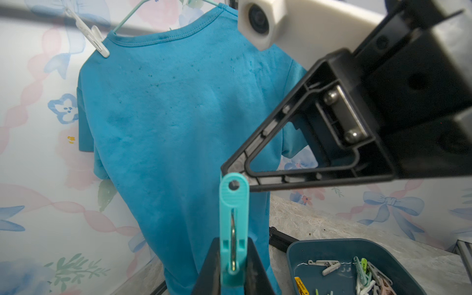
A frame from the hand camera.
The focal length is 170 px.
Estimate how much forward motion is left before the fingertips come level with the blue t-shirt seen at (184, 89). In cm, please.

23.6 cm

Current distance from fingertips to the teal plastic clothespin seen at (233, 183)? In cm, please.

4.1 cm

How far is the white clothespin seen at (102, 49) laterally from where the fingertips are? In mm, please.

left 229 mm

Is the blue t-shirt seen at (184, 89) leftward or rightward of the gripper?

left

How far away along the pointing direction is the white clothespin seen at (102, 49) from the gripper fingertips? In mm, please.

271 mm

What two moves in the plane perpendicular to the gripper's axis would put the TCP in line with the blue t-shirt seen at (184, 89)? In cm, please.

left 8.3 cm; up 4.7 cm

